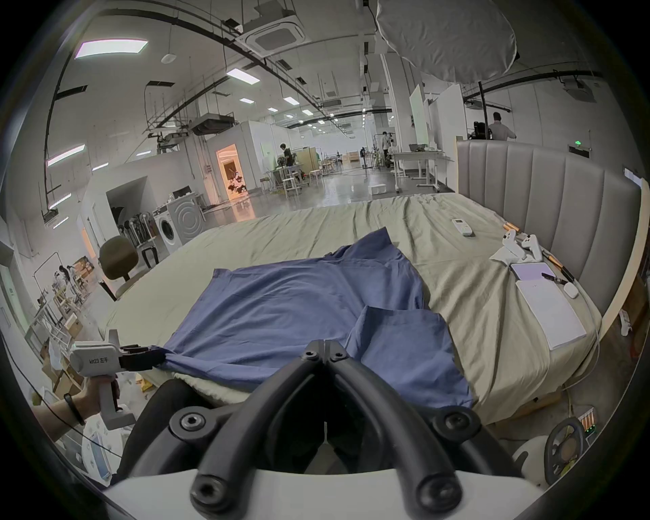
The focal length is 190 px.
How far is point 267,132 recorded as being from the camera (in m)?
6.619

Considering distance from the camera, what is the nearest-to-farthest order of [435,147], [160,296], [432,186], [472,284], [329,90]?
[472,284], [160,296], [435,147], [432,186], [329,90]

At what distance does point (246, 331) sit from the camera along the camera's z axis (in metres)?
0.374

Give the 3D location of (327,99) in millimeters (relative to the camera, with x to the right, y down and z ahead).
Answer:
(95, -6654, 6166)

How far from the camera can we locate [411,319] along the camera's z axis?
0.312 meters

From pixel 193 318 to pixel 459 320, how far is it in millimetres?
642

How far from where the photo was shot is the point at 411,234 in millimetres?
642

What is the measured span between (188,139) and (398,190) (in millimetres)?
8156

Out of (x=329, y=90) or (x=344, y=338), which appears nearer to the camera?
(x=344, y=338)

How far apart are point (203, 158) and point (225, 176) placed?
1309 millimetres

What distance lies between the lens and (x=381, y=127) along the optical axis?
612.9 cm

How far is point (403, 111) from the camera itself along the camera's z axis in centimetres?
425.9

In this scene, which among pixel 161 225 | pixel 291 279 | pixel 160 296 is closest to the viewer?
pixel 291 279

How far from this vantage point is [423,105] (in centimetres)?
270.9

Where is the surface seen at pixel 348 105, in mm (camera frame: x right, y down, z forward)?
(944, -6285, 6112)

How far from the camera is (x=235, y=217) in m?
4.167

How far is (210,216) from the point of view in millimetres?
5270

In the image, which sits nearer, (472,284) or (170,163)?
(472,284)

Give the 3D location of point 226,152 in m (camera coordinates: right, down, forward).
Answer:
(-4.036, -4.391, 6.384)

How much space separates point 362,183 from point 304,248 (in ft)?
14.566

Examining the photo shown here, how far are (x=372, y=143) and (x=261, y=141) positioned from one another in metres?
4.363

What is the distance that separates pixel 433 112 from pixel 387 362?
174.58 inches

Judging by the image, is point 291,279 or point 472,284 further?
point 291,279
